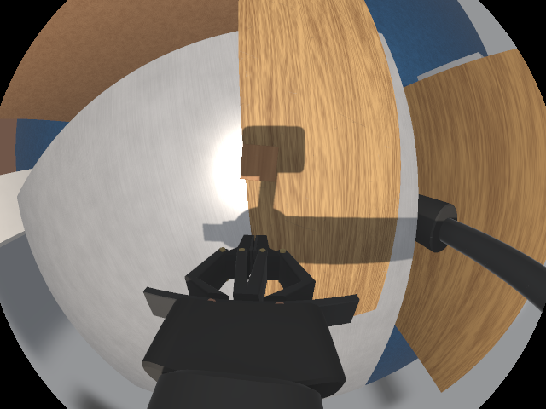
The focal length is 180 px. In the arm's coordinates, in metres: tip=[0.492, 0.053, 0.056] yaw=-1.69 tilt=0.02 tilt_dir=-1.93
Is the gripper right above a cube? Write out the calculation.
Cube: at (258, 163)
Going straight down, the gripper lands at: (256, 231)
Error right in the picture: about 0.003 m
Error up in the picture: about 0.078 m
Picture right, in the arm's axes = (cos(yaw), sin(yaw)) = (cos(-1.69), sin(-1.69)) = (-0.119, -0.993)
Picture up, in the arm's axes = (-sin(yaw), cos(yaw)) = (0.993, -0.119)
Move = error right * picture right + error up * picture up = 0.003 * (-0.119, -0.993) + 0.078 * (0.993, -0.119) = (0.077, -0.012) m
Target = tip + move = (0.492, 0.053) + (0.077, -0.012) = (0.569, 0.041) m
Length of the move = sqrt(0.077^2 + (-0.012)^2) = 0.078 m
Lined up (within 0.02 m)? 0.078 >= 0.02, so no
